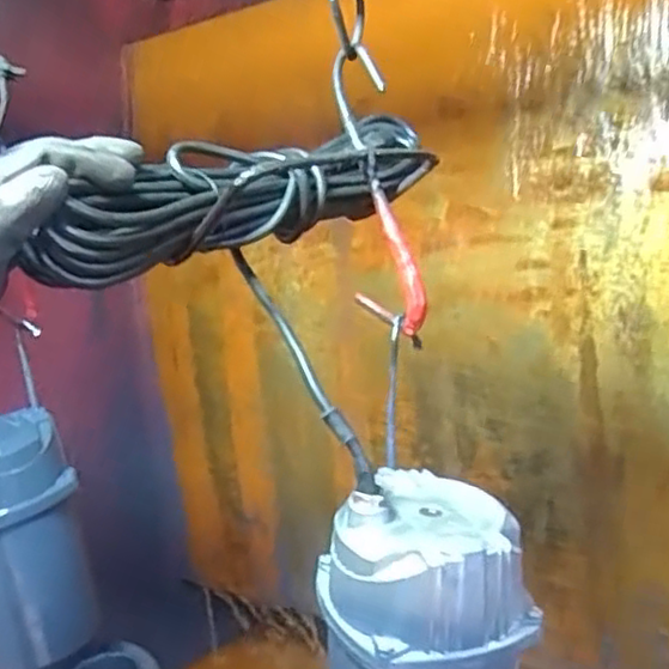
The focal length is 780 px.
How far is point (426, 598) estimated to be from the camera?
46.5 centimetres

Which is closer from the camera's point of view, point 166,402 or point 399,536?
point 399,536

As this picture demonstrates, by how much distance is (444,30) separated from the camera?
1.256 metres

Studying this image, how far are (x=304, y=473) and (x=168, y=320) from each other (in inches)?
16.75

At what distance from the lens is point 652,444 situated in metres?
1.168

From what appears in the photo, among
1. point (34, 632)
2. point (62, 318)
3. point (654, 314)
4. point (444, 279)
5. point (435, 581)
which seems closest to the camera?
point (435, 581)

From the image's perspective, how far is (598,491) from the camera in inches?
48.20

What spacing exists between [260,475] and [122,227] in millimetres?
1206

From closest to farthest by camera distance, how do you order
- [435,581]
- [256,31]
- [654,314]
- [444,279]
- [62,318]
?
1. [435,581]
2. [654,314]
3. [444,279]
4. [256,31]
5. [62,318]

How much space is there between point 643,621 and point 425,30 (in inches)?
38.84

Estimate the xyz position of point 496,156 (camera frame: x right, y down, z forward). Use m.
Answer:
(0.252, -0.280, 1.232)

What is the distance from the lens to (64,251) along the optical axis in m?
0.428

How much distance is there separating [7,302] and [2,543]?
0.745ft

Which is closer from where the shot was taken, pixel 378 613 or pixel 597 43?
pixel 378 613

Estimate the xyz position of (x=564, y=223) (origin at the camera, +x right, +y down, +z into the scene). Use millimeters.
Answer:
(345, -169, 1192)

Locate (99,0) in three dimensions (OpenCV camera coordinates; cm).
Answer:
(-50.0, -71.1, 162.6)

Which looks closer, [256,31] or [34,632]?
[34,632]

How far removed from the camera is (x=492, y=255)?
1262 mm

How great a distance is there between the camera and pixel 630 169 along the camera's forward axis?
3.724 feet

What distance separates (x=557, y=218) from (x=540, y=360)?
222 mm

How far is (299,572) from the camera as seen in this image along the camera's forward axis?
159.7 cm

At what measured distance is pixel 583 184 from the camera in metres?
1.171

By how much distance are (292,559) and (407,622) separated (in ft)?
3.836
